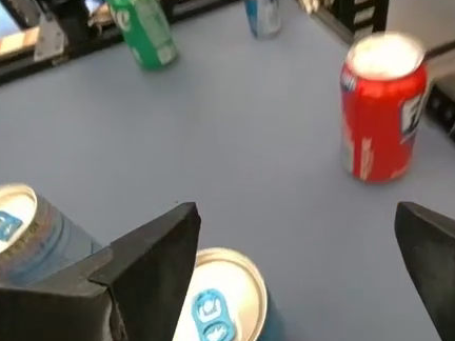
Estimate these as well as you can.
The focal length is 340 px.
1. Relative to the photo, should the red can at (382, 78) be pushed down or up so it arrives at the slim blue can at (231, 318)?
down
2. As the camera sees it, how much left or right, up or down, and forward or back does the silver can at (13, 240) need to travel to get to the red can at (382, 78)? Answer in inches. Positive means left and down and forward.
[-8.9, -4.1, +2.1]
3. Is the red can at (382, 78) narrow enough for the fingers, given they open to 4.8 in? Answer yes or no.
Yes.
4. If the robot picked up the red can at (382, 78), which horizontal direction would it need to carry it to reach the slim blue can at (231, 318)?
left
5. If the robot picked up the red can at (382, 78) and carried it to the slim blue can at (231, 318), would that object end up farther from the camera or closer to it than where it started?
closer
